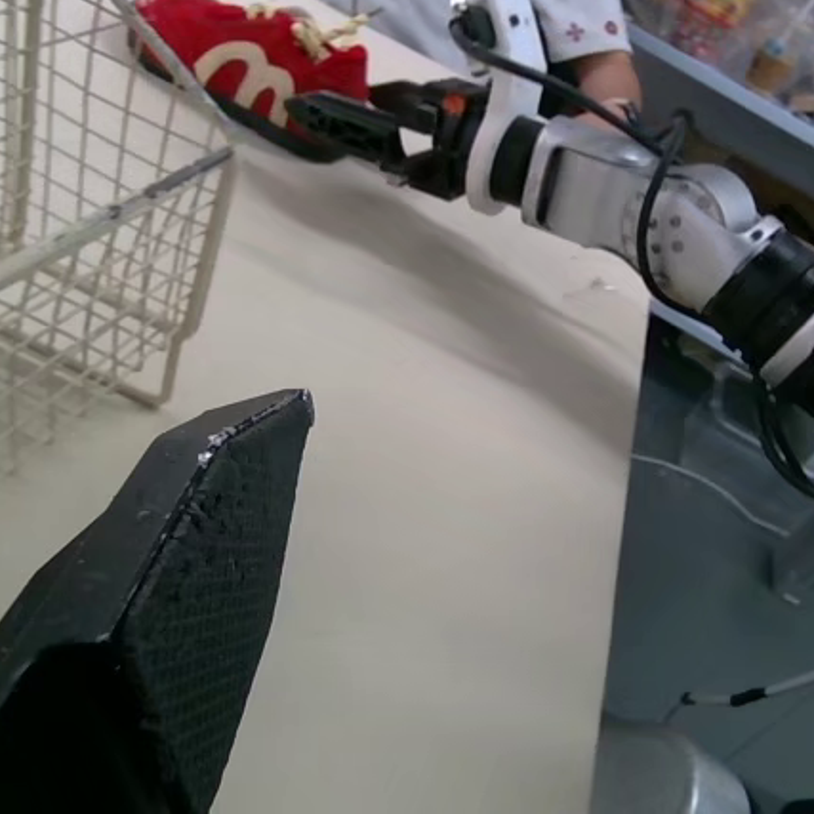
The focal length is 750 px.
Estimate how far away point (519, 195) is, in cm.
41.0
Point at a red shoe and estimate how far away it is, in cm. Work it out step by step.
Pixel: (254, 56)
Opposite edges: (238, 120), (258, 5)
Span in the image = √((258 − 238)² + (120 − 5)²) = 117 px
Physical span ≈ 6.7 cm
Depth = focal length × physical span ÷ span in the image = 750 × 6.7 ÷ 117 = 42.9 cm
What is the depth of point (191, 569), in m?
0.066
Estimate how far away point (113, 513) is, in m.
0.066
